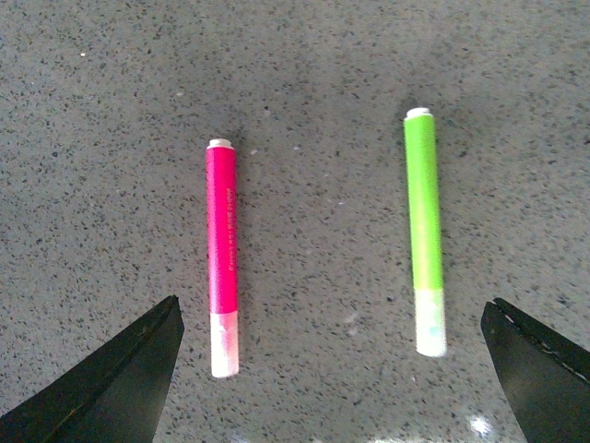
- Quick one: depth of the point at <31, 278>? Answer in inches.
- 8.9 inches
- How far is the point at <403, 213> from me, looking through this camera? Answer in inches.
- 8.0 inches
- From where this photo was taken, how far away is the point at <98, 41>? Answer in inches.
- 9.0 inches
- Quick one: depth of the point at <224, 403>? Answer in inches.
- 8.3 inches
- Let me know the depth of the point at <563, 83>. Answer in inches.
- 7.7 inches
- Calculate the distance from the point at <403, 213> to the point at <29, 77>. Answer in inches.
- 9.7 inches
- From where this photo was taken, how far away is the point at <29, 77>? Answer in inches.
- 9.1 inches
